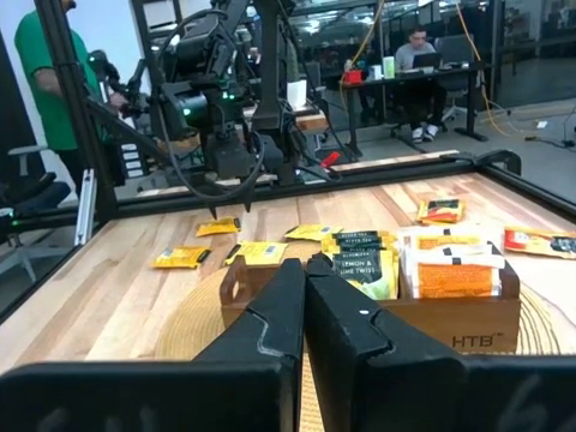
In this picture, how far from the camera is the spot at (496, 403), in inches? 1.5
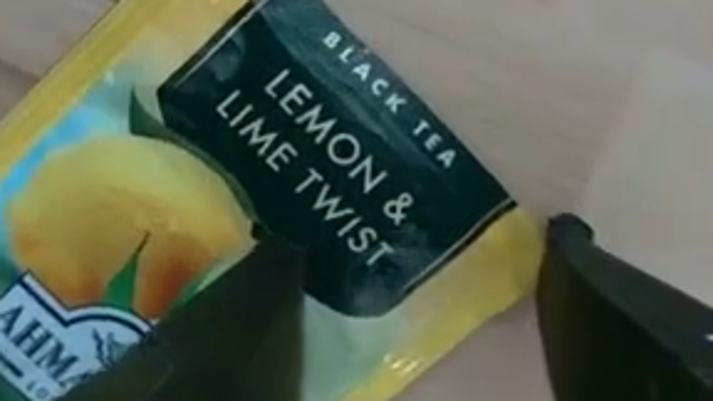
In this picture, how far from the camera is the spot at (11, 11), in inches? 4.3
